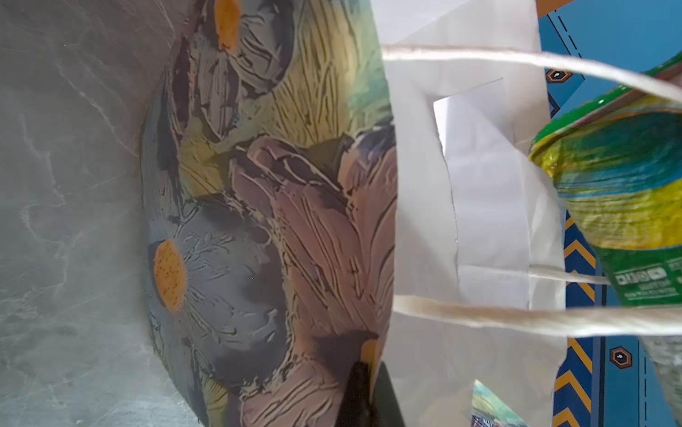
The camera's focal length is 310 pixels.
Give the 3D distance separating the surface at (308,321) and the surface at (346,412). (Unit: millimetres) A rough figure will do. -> Looks like 38 mm.
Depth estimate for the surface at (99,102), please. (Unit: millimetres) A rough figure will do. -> That's 265 mm.
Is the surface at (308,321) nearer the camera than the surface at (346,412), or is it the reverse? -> The surface at (346,412) is closest.
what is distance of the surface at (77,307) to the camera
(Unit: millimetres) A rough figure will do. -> 257 mm, roughly.
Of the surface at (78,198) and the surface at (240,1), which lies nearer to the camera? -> Should be the surface at (240,1).
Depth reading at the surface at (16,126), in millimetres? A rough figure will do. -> I'd estimate 241 mm.
